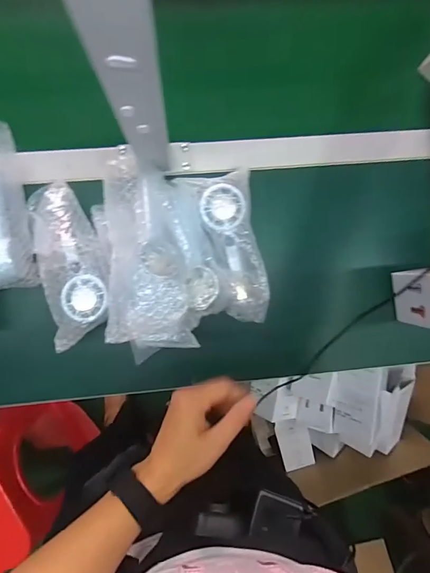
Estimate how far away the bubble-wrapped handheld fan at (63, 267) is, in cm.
48.7
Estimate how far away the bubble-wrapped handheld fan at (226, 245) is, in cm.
49.5
